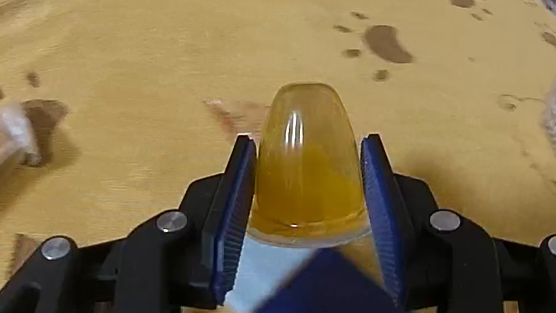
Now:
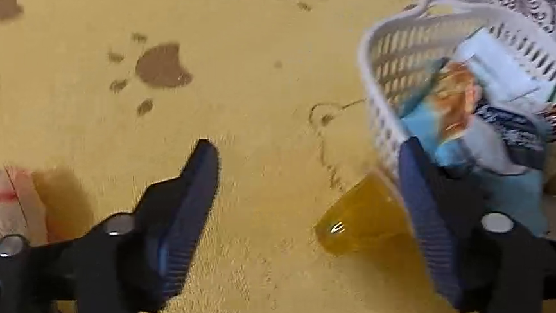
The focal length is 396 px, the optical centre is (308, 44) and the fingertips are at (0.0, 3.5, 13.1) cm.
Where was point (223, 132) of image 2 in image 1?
[446, 106]
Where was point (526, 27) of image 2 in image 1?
out of view
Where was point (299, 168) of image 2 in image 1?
[502, 141]
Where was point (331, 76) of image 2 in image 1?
[508, 74]
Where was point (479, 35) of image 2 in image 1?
out of view
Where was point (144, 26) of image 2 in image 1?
[358, 6]
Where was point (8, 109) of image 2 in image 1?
[242, 56]
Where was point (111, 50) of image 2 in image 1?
[336, 21]
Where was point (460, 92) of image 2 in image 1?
out of view
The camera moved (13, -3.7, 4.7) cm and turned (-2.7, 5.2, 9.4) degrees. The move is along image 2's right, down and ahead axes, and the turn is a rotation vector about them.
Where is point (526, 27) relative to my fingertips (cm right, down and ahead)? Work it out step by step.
In image 1: out of view, so can't triangulate
Estimated depth ~ 25.7 cm
Right of the camera ~ 15.9 cm
Down from the camera ~ -1.3 cm
Offset = (right, down, depth) - fingertips = (15.9, -1.3, 25.7) - (0.0, 3.5, 13.1) = (15.9, -4.8, 12.6) cm
Between the fingers? no
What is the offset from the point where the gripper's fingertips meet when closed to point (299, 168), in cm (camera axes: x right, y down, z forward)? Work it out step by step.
In image 1: (502, 141)
Lens distortion: too large to triangulate
Estimated depth ~ 22.2 cm
Right of the camera ~ -0.5 cm
Down from the camera ~ 7.2 cm
Offset = (right, down, depth) - fingertips = (-0.5, 7.2, 22.2) - (0.0, 3.5, 13.1) = (-0.5, 3.7, 9.1) cm
Between the fingers? no
